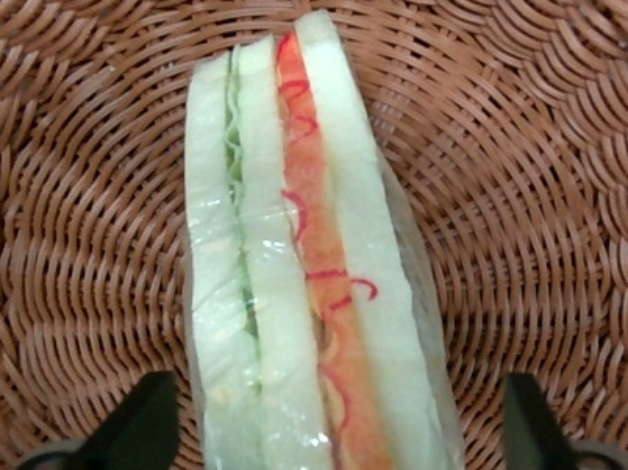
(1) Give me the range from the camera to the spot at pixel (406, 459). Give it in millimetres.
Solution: 119 millimetres.
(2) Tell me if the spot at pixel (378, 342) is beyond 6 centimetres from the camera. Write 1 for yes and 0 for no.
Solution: 1
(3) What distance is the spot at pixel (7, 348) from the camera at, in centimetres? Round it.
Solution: 24 centimetres.
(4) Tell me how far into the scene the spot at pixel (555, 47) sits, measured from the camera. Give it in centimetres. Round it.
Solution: 17 centimetres.
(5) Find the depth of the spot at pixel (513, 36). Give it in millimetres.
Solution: 176 millimetres.
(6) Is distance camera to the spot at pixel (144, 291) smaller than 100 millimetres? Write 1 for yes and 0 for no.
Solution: 0
